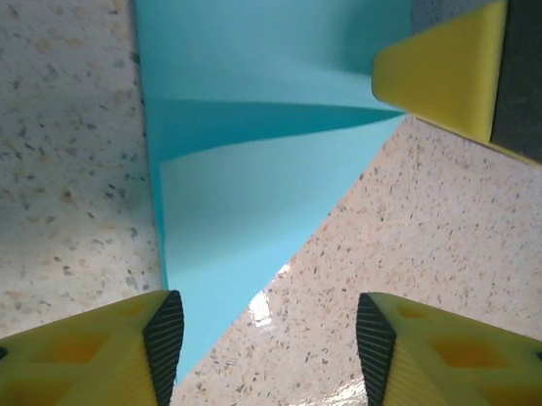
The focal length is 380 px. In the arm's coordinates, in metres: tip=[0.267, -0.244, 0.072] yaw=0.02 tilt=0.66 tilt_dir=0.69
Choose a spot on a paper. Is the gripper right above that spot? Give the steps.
Paper: pixel (262, 29)
Where the gripper would land: (186, 248)
Error right in the image ≈ 0.032 m
Error up in the image ≈ 0.085 m
Image right, in the arm's axes = (cos(yaw), sin(yaw)) = (cos(0.02), sin(0.02)) = (1.000, 0.020)
Image up, in the arm's axes = (-sin(yaw), cos(yaw)) = (-0.020, 1.000)
Move = error right * image right + error up * image up = 0.032 * (1.000, 0.020) + 0.085 * (-0.020, 1.000) = (0.030, 0.086) m
Goal = tip + move = (0.267, -0.244) + (0.030, 0.086) = (0.297, -0.158) m
Length of the move = sqrt(0.030^2 + 0.086^2) = 0.091 m
Lined up (within 0.02 m)? 0.091 >= 0.02, so no
